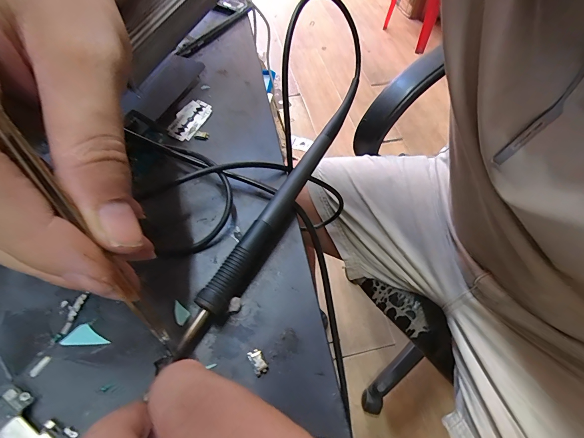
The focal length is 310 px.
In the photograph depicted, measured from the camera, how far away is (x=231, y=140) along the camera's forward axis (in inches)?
9.49

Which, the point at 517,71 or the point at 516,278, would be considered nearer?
the point at 517,71

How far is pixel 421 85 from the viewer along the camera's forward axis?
1.645ft

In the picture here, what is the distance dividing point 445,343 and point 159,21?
0.51 meters

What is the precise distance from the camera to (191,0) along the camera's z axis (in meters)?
0.23

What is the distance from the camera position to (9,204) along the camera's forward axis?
8.4 centimetres

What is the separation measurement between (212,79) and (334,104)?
4.280 feet

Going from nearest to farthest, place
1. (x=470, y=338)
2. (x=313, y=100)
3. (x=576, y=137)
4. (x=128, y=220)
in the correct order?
(x=128, y=220) < (x=576, y=137) < (x=470, y=338) < (x=313, y=100)

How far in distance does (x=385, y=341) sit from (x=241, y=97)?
85.7 cm

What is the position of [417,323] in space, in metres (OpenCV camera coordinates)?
(0.201, 0.167, 0.499)

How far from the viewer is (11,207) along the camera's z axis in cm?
8.4

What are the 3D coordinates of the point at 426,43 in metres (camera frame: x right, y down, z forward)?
(0.732, -0.959, 1.708)

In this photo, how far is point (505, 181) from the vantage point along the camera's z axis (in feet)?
0.72

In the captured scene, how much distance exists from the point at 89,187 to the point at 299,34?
6.908ft

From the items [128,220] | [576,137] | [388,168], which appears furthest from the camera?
[388,168]

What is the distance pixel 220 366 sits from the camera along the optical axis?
0.15 metres

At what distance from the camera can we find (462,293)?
0.39 metres

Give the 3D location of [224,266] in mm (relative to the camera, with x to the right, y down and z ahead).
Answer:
(-36, 25, 166)

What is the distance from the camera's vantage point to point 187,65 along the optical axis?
281mm

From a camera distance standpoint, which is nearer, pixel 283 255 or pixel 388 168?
pixel 283 255

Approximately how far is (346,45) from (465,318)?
1778mm

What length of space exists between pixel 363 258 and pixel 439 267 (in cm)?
11.4

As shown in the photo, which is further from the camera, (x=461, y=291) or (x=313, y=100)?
(x=313, y=100)
